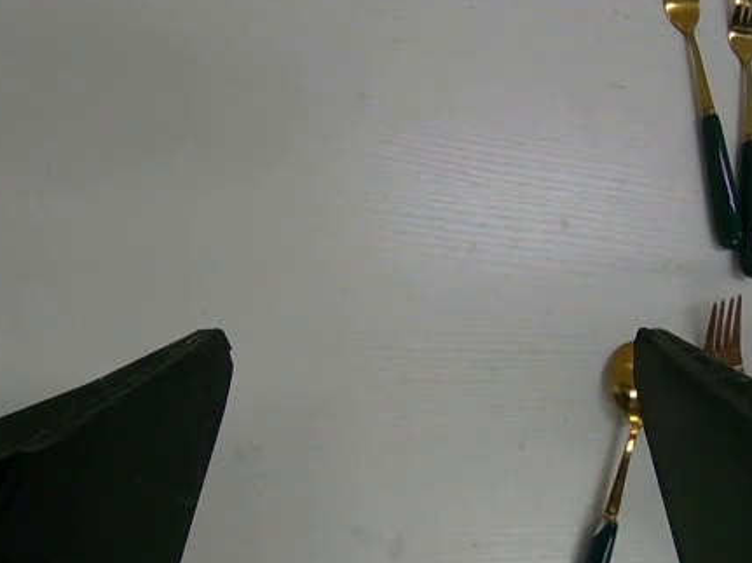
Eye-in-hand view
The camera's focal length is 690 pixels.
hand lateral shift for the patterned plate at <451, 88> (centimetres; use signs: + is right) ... no patterned plate in view
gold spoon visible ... yes
